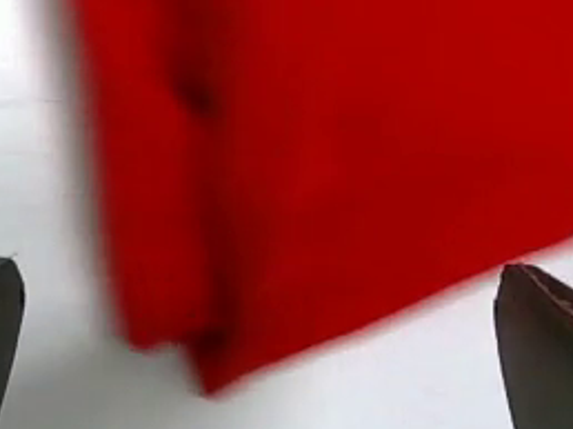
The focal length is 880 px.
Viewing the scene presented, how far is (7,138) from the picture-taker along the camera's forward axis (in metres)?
0.167

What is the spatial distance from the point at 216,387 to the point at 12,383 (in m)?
0.047

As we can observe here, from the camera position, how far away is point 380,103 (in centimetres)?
21.7

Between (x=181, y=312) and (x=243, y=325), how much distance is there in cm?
1.5

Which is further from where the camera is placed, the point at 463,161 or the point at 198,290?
the point at 463,161

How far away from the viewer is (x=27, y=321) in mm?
177

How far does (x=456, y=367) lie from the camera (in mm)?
264

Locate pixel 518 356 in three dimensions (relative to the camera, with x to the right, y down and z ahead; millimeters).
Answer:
(36, 22, 136)

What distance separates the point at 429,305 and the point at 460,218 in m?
0.026

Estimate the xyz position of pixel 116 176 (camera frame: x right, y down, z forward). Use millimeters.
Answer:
(-34, -8, 177)

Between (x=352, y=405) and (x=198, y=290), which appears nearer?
(x=198, y=290)

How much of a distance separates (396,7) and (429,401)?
11.7cm

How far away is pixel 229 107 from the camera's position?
185 millimetres

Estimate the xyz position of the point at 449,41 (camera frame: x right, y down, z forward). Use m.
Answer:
(0.043, -0.046, 0.228)

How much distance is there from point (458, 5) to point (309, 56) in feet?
0.177

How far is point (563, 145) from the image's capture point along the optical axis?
0.885 feet

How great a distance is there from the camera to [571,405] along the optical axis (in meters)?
0.111

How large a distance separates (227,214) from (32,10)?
0.059 meters

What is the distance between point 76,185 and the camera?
17.7 cm

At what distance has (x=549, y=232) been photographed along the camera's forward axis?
0.902 ft
